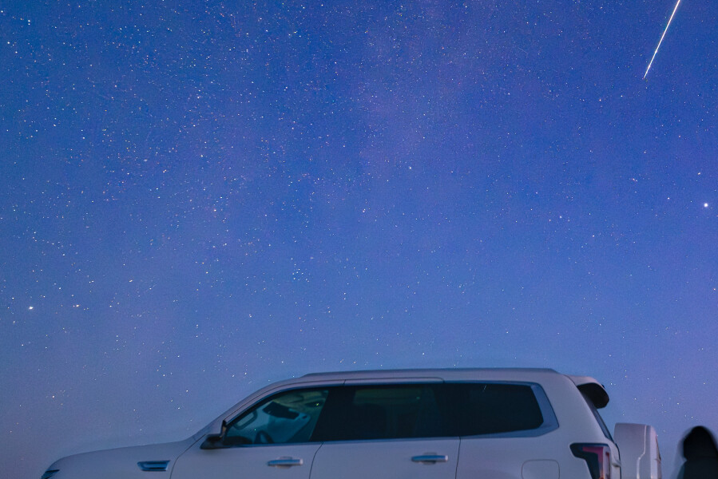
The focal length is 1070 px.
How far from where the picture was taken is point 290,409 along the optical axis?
9.94 m

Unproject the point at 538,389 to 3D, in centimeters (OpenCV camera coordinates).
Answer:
(157, 132, 925)

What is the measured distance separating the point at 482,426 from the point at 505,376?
18.8 inches

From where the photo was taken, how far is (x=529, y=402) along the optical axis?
9239mm

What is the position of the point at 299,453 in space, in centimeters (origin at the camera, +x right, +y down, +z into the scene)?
(-48, 187, 958)

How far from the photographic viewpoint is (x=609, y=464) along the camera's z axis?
8.95 m

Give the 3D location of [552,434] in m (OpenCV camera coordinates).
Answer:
(1.64, 1.66, 9.00)

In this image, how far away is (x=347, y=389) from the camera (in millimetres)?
9810

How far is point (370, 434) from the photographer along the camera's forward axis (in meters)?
9.60

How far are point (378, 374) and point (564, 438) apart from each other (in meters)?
1.79

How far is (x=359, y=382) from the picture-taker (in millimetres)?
9769

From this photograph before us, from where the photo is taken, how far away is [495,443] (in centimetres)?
912

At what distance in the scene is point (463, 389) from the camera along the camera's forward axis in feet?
31.1

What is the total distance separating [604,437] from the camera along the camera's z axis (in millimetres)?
9171
